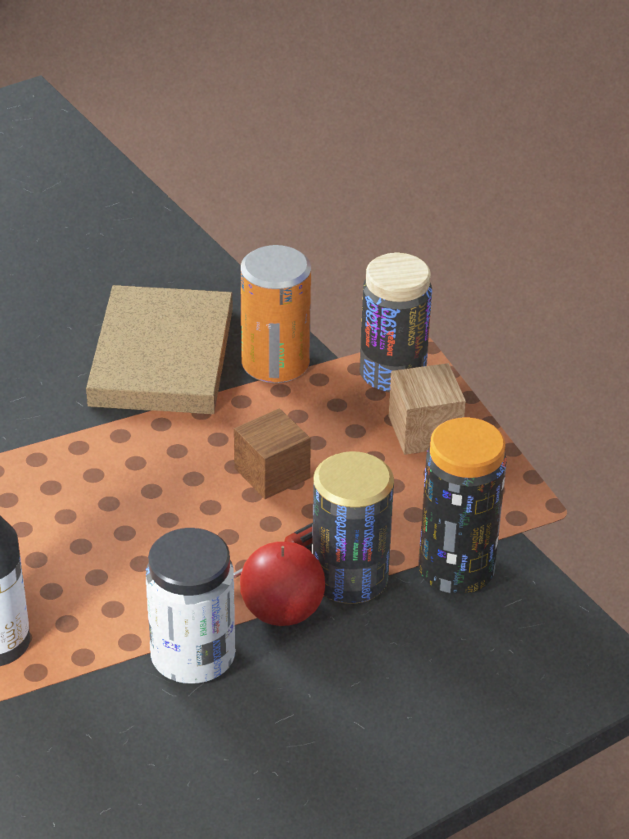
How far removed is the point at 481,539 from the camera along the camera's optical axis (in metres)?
1.582

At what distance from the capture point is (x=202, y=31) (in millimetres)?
3894

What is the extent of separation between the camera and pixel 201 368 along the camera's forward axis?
1811 mm

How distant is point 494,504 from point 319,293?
5.598 feet

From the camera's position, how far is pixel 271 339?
5.881 ft

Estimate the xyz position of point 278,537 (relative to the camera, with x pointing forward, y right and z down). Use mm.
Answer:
(1676, -32, 104)

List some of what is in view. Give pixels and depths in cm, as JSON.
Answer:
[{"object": "box", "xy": [160, 350], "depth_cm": 183.1}, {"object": "jar", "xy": [394, 317], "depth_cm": 175.8}]

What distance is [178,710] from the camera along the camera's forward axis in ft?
5.011

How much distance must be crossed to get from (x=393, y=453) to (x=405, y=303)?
13.9 centimetres

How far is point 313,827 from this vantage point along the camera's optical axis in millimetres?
1444

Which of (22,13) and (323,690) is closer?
(323,690)

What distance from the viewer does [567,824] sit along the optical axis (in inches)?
95.20

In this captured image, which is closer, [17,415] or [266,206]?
[17,415]

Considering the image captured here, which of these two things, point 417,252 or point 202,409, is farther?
point 417,252

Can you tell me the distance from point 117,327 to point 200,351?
0.295ft

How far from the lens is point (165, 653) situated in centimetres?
152.6

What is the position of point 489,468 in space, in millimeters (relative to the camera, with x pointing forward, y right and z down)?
(1533, 141, 39)

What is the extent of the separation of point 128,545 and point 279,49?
2344 millimetres
